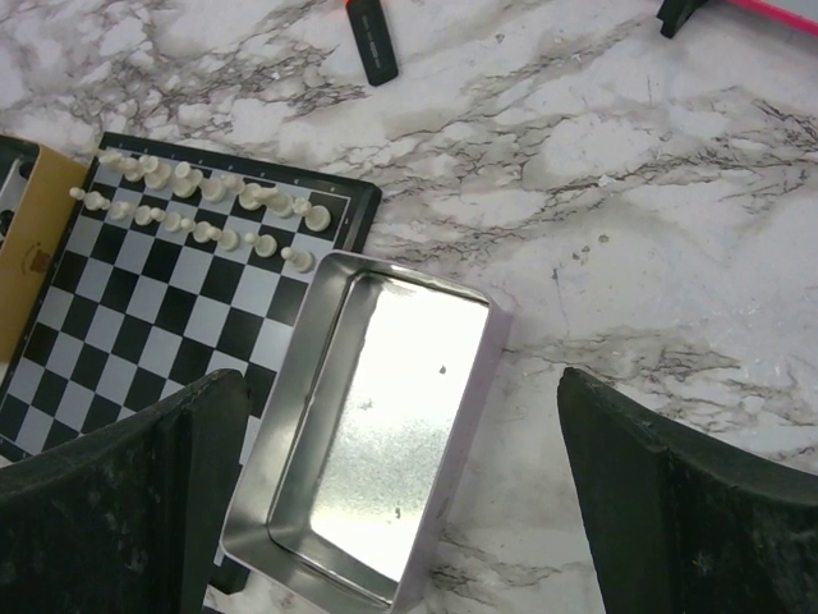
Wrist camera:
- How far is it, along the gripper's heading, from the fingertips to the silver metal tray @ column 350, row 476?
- Roughly 6.4 centimetres
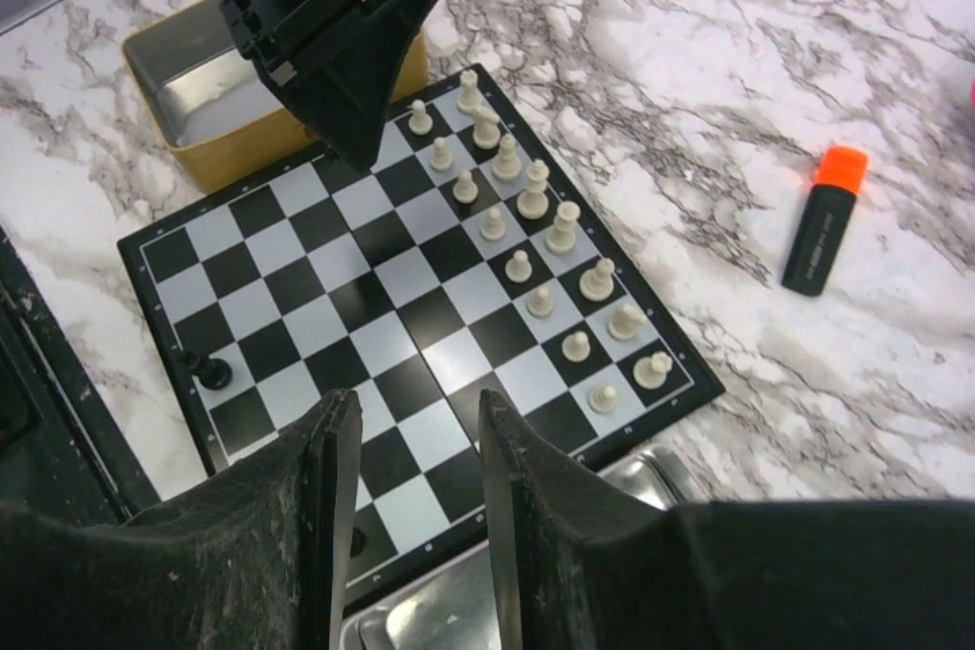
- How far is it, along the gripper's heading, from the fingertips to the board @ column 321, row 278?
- Roughly 18.2 centimetres
